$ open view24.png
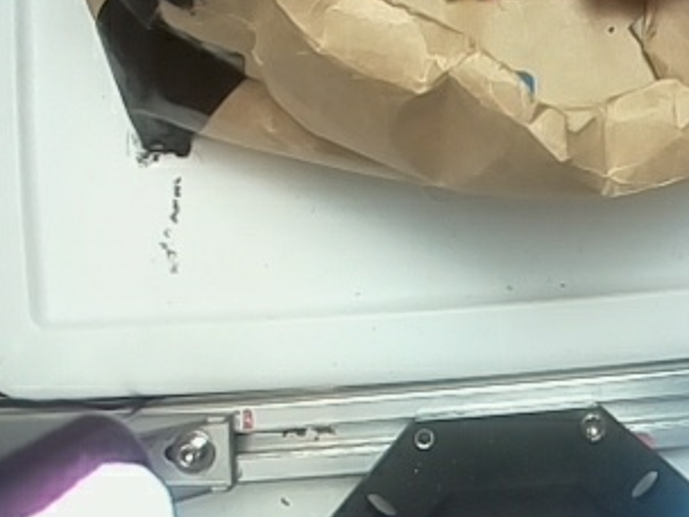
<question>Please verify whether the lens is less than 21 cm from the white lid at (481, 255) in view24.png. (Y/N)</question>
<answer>N.</answer>
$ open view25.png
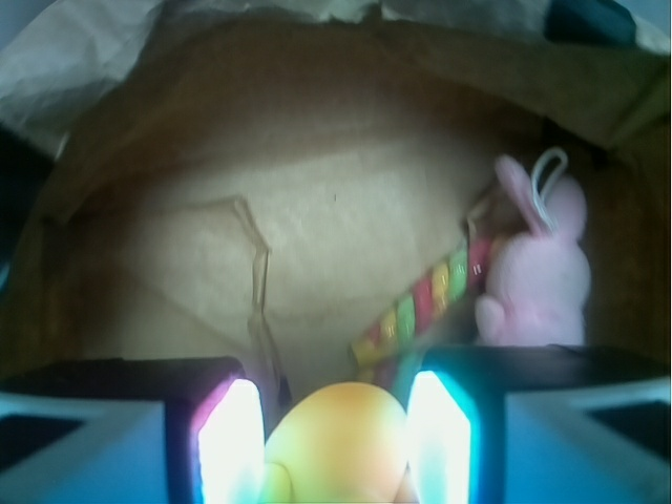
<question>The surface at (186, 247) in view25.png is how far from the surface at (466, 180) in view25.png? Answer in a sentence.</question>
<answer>Going straight from the surface at (466, 180) in view25.png to the surface at (186, 247) in view25.png covers 13.7 cm.</answer>
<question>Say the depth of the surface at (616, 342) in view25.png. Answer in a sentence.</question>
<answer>From where the picture was taken, the surface at (616, 342) in view25.png is about 15.7 cm away.</answer>
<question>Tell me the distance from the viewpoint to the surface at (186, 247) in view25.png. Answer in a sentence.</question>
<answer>Looking through the camera, the surface at (186, 247) in view25.png is about 16.1 cm away.</answer>
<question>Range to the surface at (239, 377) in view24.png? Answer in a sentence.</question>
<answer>Judging by eye, the surface at (239, 377) in view24.png is 29.9 cm from the camera.</answer>
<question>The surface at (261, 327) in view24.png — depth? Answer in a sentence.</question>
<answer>Judging by eye, the surface at (261, 327) in view24.png is 29.6 cm from the camera.</answer>
